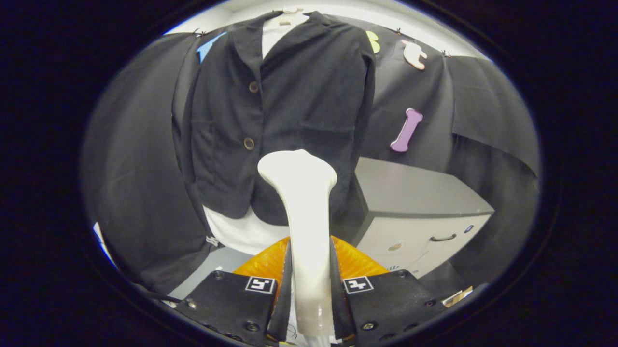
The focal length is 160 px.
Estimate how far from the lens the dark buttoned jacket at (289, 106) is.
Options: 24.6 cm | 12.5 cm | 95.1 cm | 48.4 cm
24.6 cm
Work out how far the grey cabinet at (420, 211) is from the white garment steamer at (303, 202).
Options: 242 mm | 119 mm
242 mm
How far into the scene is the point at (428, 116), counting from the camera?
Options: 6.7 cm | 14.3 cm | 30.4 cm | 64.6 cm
64.6 cm
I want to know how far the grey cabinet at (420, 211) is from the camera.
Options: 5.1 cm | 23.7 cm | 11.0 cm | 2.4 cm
23.7 cm
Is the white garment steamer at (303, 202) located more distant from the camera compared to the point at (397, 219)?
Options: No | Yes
No
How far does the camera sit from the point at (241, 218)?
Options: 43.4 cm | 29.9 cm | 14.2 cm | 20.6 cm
29.9 cm
